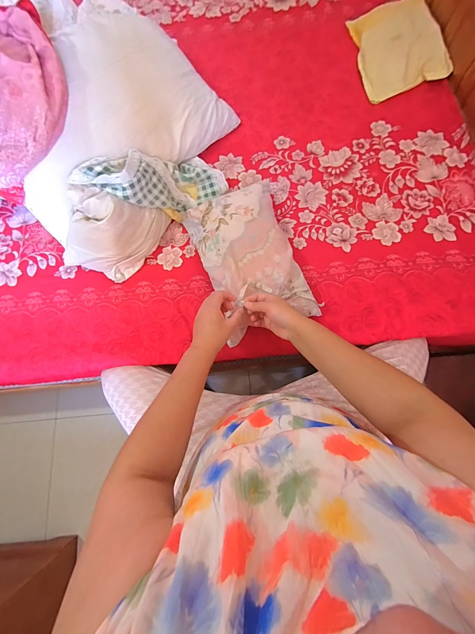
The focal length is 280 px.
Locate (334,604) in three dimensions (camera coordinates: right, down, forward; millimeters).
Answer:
(62, 183, 186)

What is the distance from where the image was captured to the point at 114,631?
190mm

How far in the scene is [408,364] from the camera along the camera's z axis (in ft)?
2.092

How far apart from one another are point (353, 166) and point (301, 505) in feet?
2.769

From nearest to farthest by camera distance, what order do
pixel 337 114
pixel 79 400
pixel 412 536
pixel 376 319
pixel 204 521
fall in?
1. pixel 412 536
2. pixel 204 521
3. pixel 376 319
4. pixel 337 114
5. pixel 79 400

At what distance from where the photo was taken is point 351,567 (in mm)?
205

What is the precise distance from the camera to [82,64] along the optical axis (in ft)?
2.009

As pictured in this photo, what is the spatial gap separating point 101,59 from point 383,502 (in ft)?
3.202

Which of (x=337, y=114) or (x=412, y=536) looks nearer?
(x=412, y=536)

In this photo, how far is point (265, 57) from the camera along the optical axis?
0.900 metres

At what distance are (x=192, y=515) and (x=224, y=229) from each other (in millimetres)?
563

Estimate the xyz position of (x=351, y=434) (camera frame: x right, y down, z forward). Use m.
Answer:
(0.125, 0.128, 0.312)

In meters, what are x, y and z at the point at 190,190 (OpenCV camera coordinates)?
(-0.137, -0.366, 0.775)

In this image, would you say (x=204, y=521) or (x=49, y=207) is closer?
(x=204, y=521)

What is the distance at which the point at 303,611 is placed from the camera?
19.0 cm

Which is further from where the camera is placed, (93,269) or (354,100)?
(354,100)

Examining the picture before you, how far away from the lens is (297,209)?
0.758 metres

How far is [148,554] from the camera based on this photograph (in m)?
0.242

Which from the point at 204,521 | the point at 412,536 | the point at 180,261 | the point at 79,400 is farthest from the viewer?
the point at 79,400

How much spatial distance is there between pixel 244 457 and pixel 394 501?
14.1 centimetres

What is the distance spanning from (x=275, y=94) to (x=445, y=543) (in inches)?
42.67

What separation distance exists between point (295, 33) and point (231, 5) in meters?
0.281

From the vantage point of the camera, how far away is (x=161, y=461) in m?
0.390
